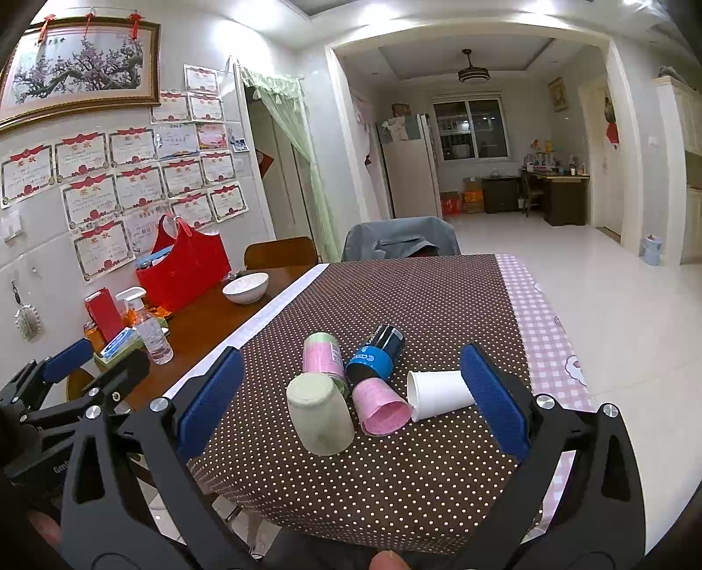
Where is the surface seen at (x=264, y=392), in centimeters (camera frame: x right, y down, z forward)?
(-15.7, 21.6, 43.6)

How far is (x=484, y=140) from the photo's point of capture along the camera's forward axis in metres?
4.128

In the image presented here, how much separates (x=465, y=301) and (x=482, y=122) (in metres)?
4.886

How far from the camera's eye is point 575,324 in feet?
4.255

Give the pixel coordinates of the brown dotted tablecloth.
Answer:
[417,307]

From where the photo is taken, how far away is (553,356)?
35.6 centimetres

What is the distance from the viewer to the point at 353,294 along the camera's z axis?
2.456 ft

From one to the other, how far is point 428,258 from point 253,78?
180.9 cm

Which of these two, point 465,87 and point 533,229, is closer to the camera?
point 533,229

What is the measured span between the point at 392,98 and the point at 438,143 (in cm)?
119.3

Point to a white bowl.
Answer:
[246, 287]

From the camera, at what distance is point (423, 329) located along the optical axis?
533mm

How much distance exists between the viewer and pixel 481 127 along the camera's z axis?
13.278 feet

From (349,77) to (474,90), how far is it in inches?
107.06

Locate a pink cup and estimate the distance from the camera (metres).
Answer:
(380, 406), 0.310 metres

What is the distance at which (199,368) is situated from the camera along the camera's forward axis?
51.9 centimetres

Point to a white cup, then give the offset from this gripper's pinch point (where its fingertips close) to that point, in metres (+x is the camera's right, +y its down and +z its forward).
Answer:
[439, 395], offset (0.110, 0.122, 0.181)

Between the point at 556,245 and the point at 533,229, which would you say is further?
the point at 533,229

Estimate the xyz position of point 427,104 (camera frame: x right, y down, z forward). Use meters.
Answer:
(1.363, -3.056, 4.137)

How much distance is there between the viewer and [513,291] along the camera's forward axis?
0.581 meters

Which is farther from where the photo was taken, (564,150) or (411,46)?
(564,150)

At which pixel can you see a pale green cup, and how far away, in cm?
(320,415), 27.8 cm
